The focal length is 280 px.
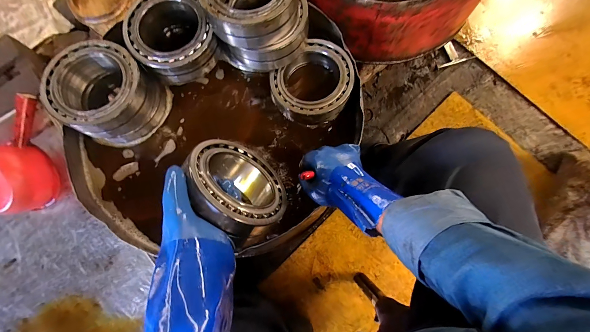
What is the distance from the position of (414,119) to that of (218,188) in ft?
2.306

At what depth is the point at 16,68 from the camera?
2.611 ft

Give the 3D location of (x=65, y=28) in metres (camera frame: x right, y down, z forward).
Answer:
(-0.753, -0.449, 0.924)

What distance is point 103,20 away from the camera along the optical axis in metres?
0.730

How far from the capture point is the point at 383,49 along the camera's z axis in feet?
2.194

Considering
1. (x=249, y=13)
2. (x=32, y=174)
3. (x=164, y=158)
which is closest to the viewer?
(x=249, y=13)

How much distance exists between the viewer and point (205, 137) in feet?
1.778

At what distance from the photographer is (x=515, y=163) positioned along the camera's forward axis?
37.8 centimetres

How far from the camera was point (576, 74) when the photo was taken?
817 millimetres

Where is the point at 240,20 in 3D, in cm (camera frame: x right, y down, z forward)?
(-8.5, -22.4, 43.1)

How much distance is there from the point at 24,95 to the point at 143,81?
322mm

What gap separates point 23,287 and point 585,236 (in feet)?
4.217

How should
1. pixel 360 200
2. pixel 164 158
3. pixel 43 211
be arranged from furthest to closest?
1. pixel 43 211
2. pixel 164 158
3. pixel 360 200

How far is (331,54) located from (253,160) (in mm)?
254

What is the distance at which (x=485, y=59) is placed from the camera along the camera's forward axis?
34.66 inches

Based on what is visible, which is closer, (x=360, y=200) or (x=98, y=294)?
(x=360, y=200)

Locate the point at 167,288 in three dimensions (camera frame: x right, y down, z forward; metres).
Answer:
(-0.130, 0.124, 0.280)

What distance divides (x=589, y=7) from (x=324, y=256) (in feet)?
3.746

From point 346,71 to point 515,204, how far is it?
34.7cm

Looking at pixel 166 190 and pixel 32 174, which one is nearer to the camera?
pixel 166 190

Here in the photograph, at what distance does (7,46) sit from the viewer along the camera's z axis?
77.9 cm

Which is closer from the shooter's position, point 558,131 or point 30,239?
point 30,239

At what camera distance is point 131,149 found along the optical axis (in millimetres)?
537
